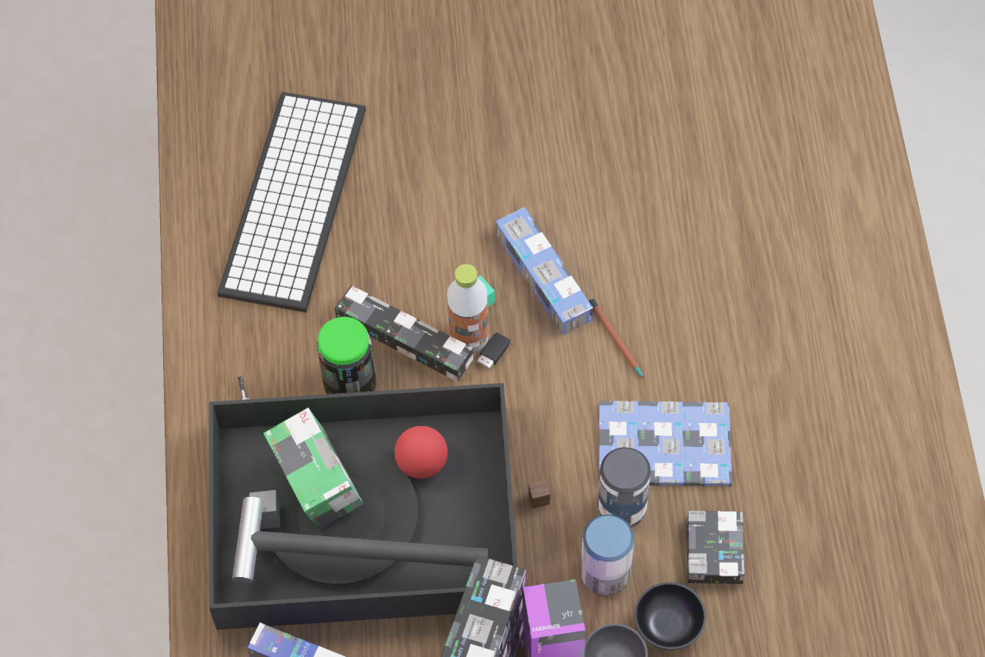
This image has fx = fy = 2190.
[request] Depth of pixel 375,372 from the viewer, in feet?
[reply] 10.0 feet
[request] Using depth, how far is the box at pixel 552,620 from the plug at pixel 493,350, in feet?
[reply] 1.7 feet
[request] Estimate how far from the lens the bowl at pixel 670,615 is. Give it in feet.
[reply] 9.4 feet
